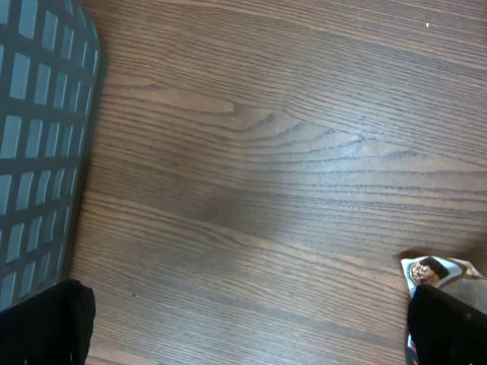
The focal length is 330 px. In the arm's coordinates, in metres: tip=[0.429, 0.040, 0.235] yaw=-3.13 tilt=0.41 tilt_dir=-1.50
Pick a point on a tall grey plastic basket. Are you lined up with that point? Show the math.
Tall grey plastic basket: at (14, 67)
Where the gripper would land: (252, 205)
Error right in the picture ≈ -0.139 m
Error up in the picture ≈ 0.097 m
Picture right, in the arm's axes = (cos(yaw), sin(yaw)) = (cos(-3.13), sin(-3.13)) = (-1.000, -0.012)
Picture up, in the arm's axes = (-sin(yaw), cos(yaw)) = (0.012, -1.000)
Move = error right × picture right + error up × picture up = -0.139 × (-1.000, -0.012) + 0.097 × (0.012, -1.000) = (0.140, -0.095) m
Target = tip + move = (0.429, 0.040) + (0.140, -0.095) = (0.569, -0.055) m
Length of the move = √(0.140² + (-0.095)²) = 0.169 m
Lined up (within 0.02 m)? 0.169 ≥ 0.02, so no
